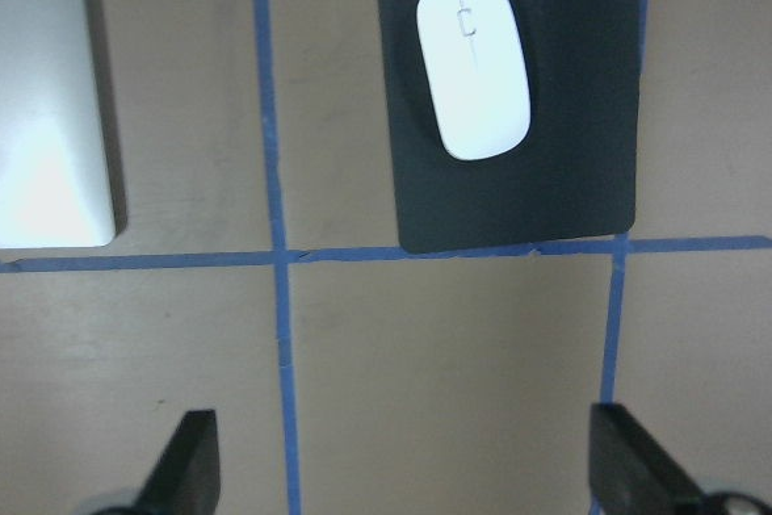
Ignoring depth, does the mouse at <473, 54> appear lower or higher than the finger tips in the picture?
Higher
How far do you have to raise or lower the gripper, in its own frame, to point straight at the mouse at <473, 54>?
0.126 m up
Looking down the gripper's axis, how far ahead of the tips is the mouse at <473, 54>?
0.215 m
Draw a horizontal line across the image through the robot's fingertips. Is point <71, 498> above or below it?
Below
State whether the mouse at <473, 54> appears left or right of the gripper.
Right
